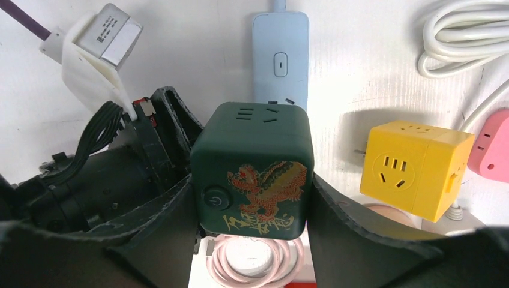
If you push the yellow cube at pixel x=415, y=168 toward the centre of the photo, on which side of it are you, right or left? Right.
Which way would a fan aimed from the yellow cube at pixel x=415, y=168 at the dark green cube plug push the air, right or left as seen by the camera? Left.
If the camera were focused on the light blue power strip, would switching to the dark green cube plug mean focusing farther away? No.
